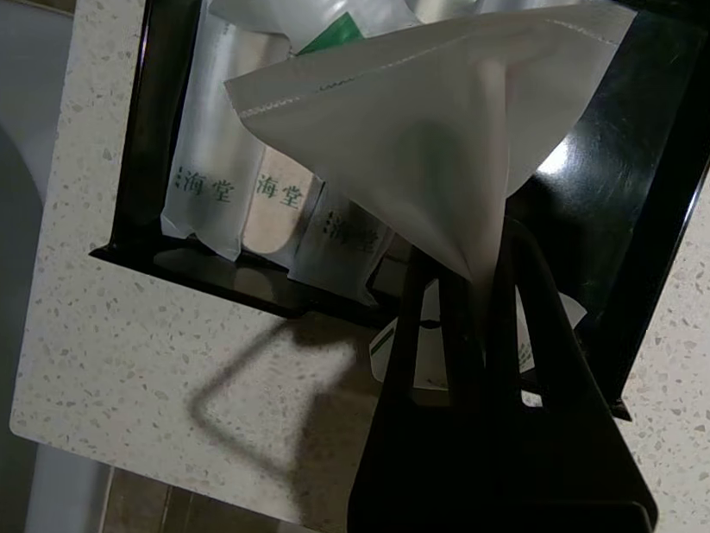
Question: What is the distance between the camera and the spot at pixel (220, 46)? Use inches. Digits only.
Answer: 9.0

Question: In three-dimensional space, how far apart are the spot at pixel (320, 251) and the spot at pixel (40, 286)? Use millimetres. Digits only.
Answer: 149

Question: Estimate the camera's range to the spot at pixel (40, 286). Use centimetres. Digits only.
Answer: 29.0

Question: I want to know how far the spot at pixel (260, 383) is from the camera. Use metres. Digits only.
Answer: 0.273

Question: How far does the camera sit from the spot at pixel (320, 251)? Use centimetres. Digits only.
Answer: 23.2

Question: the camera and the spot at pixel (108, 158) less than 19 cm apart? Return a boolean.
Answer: false

